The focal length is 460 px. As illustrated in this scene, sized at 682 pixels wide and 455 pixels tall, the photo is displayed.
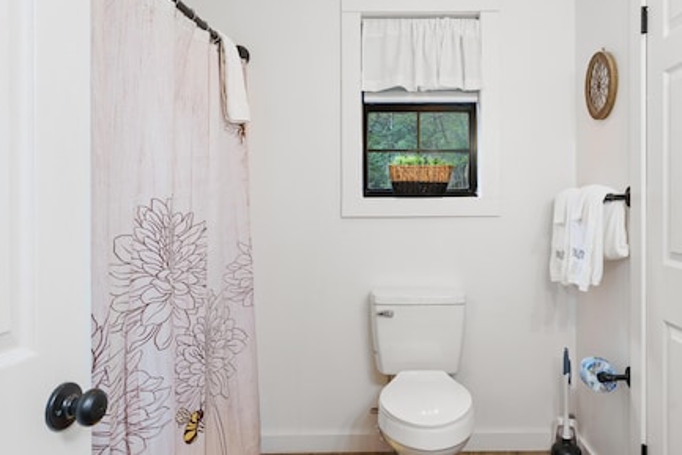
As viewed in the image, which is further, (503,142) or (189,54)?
(503,142)

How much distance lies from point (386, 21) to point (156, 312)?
1573 mm

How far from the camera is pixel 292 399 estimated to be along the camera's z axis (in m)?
2.22

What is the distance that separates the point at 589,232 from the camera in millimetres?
1583

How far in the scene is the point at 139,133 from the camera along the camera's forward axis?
4.46ft

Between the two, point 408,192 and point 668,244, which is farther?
point 408,192

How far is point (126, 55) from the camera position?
1.32 metres

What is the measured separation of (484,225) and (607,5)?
1.02 meters

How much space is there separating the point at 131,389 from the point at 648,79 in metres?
1.82

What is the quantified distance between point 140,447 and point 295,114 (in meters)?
1.38

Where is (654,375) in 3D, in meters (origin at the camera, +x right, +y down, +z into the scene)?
(1.00, 0.47, 1.38)

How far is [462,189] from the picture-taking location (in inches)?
86.3

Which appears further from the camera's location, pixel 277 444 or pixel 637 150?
pixel 277 444

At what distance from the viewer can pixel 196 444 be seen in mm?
1720

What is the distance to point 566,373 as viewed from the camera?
186cm

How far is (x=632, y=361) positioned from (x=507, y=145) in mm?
1020

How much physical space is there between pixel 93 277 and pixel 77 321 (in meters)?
0.43

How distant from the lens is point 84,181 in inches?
32.0

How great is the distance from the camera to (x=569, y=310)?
2020 mm

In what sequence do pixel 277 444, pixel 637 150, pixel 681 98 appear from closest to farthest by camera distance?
1. pixel 681 98
2. pixel 637 150
3. pixel 277 444

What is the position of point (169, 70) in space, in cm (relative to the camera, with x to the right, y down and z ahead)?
(-52, -49, 148)

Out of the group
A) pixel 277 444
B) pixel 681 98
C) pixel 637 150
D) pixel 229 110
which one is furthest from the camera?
pixel 277 444

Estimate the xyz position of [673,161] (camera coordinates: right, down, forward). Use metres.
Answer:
(0.99, -0.20, 1.24)
